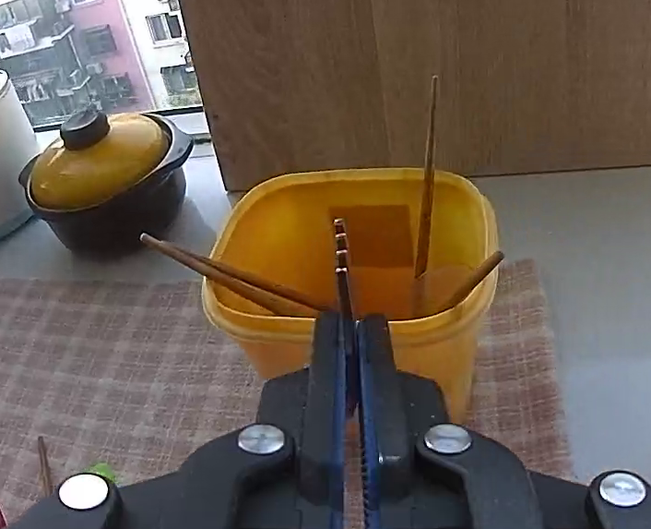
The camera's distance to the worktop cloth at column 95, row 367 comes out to 43.6cm.
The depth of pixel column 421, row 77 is 47.5cm.
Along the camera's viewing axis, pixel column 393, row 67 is 47.3cm out.
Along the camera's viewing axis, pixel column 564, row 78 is 45.4cm out.
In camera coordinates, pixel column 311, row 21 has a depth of 45.7cm.
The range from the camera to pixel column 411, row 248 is 35.4cm.
